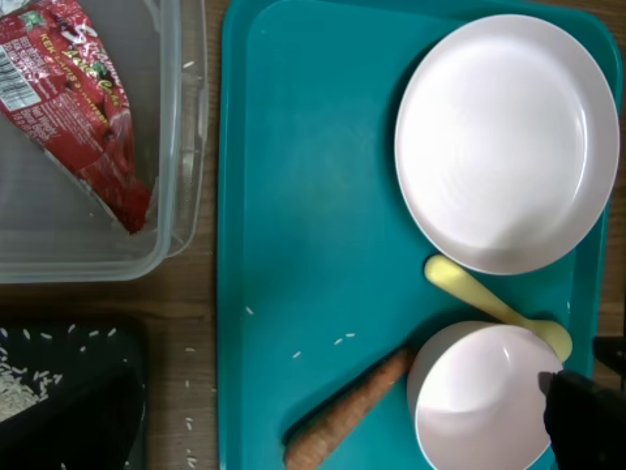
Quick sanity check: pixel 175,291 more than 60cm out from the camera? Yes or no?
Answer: no
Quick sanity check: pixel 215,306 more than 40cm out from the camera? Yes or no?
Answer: no
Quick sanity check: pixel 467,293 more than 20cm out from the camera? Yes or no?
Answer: yes
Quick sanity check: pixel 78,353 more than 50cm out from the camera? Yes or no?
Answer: no
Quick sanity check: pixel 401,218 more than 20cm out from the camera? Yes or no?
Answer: yes
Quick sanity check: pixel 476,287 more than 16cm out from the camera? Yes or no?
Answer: yes
